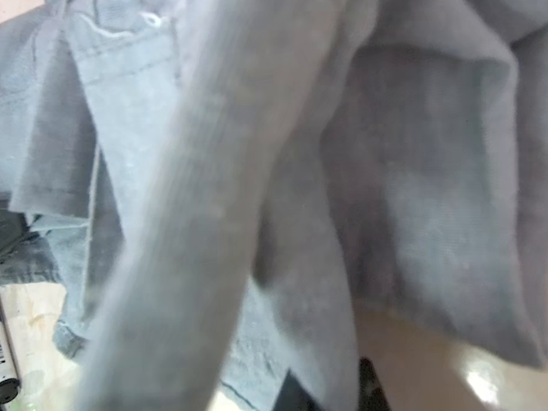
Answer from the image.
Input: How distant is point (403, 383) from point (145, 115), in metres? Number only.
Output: 0.090
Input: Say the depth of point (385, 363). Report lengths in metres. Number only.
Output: 0.110
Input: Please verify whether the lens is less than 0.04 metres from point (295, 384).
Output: Nope.
